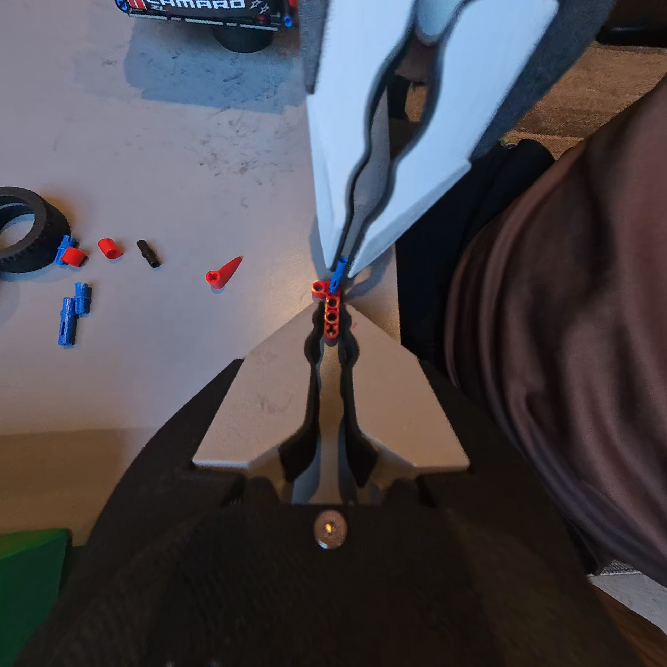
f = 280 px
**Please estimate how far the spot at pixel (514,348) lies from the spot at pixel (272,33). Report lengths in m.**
0.277m

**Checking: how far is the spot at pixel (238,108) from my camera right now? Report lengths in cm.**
18.3cm

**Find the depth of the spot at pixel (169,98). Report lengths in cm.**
18.0cm

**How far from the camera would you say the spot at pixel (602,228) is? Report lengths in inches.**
6.2in

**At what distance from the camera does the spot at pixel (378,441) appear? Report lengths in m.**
0.069m

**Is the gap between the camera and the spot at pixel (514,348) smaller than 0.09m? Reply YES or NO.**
NO

